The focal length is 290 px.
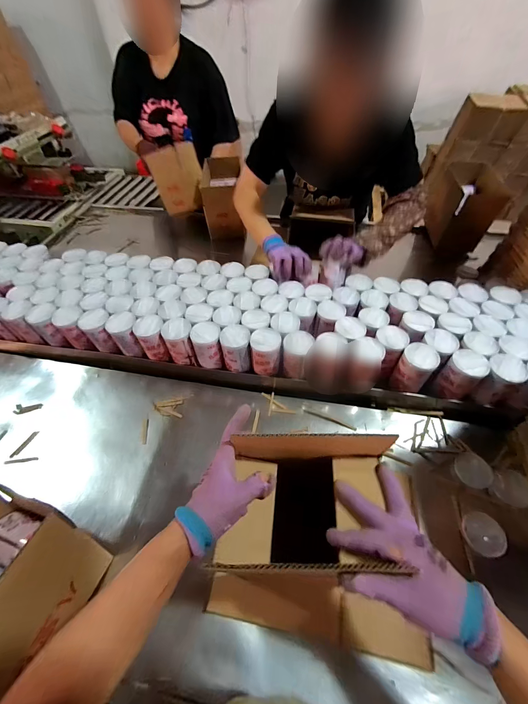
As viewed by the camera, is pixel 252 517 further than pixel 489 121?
No

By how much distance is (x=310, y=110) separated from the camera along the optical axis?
72.4 centimetres

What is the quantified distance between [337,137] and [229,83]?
201.7cm

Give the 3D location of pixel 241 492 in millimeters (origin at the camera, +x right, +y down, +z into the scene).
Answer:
(-25, 158, 328)

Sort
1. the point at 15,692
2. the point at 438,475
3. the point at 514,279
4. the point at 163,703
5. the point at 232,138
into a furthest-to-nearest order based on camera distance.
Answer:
the point at 232,138
the point at 514,279
the point at 438,475
the point at 163,703
the point at 15,692

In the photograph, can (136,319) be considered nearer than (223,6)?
Yes

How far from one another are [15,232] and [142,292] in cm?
122.6

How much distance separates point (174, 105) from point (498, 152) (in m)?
1.882

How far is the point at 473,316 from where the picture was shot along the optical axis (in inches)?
24.79

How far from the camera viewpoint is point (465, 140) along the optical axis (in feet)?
5.831

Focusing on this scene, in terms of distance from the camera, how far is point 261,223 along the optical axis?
0.799 metres

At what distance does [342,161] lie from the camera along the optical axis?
31.13 inches

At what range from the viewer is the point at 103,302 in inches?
26.74

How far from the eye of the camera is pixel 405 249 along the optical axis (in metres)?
1.179

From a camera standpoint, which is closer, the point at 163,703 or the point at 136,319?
the point at 163,703

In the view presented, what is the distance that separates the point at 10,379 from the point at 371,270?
1265 millimetres

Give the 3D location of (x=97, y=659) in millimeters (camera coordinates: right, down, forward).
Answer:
(-144, 266, 252)

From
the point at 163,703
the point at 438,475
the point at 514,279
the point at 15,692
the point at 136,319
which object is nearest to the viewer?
the point at 15,692

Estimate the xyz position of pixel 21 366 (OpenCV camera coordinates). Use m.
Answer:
(-0.605, 0.036, 0.728)

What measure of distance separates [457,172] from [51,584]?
1.370m

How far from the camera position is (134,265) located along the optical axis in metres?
0.762

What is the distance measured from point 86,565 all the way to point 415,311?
2.433 ft

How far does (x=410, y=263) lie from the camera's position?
1.180 m
